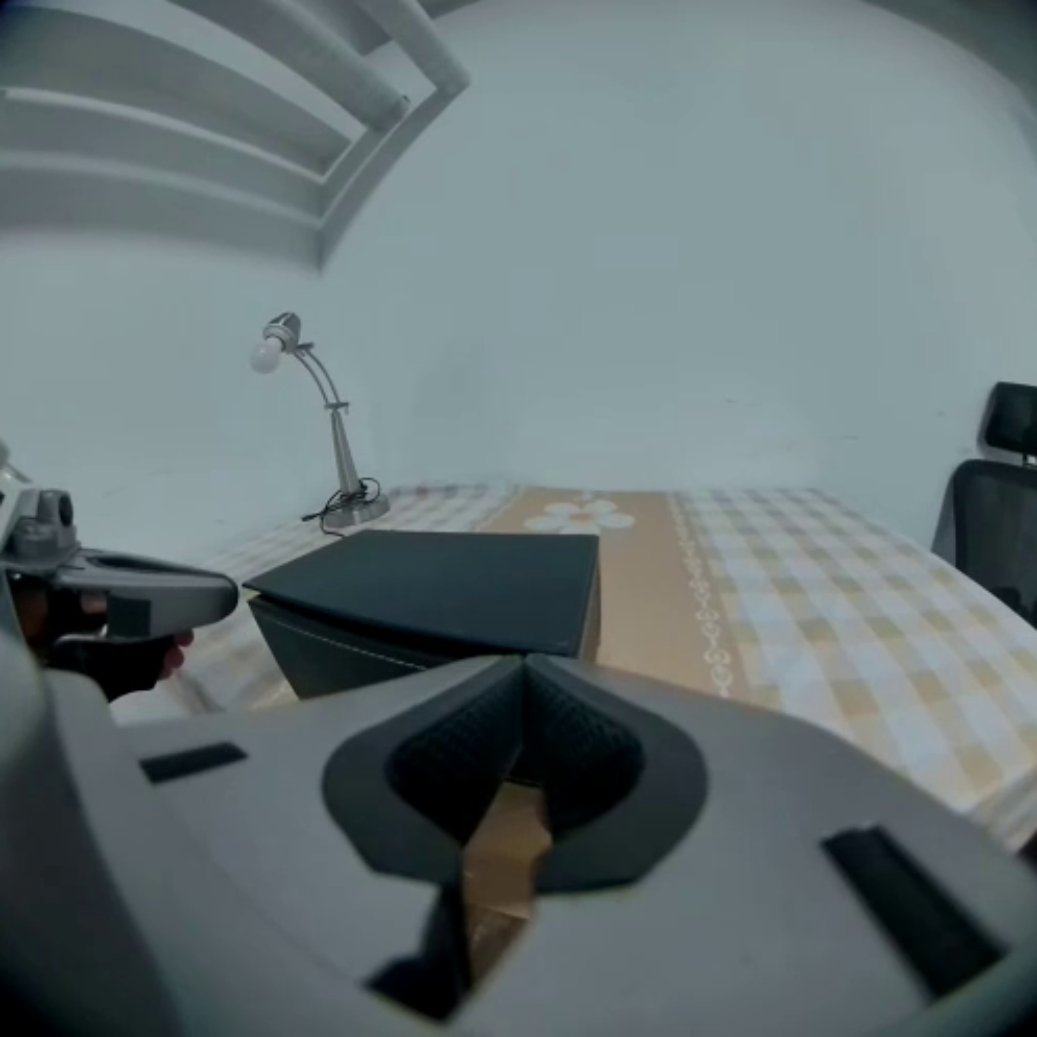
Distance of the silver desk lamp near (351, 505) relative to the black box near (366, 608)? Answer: around 22.6 inches
